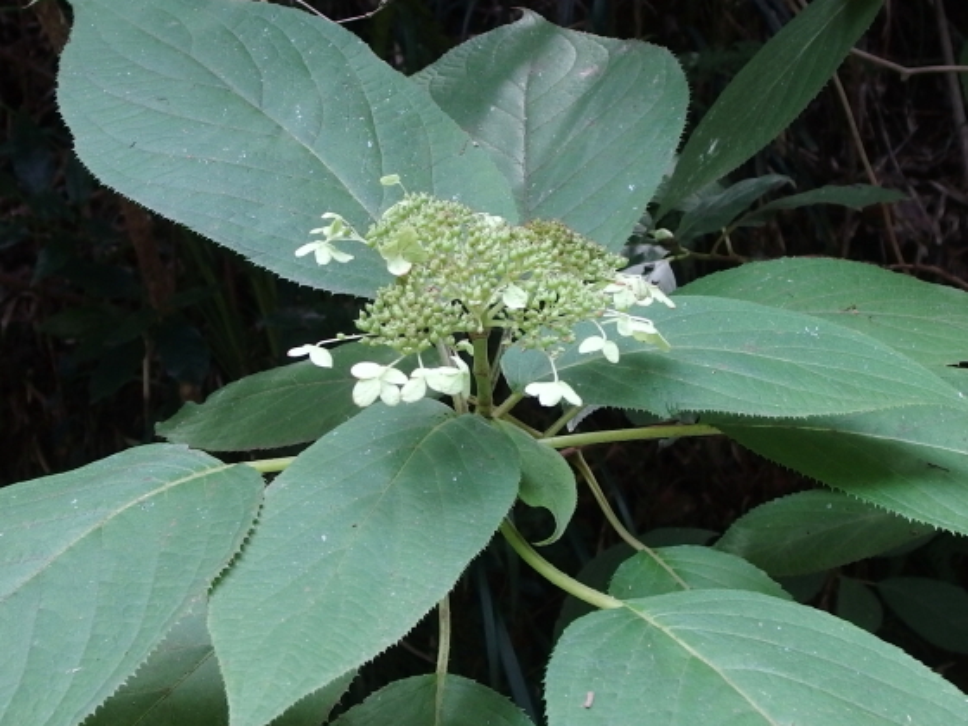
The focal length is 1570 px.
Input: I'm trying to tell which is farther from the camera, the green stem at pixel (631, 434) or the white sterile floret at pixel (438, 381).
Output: green stem
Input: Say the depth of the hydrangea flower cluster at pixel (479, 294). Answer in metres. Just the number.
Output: 0.470
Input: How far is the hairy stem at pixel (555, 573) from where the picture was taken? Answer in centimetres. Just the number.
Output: 49.7
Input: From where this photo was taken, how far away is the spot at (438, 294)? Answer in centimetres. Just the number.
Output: 47.9
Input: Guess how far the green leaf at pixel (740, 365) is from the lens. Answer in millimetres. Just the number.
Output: 501
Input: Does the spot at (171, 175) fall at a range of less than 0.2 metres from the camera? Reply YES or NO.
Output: NO
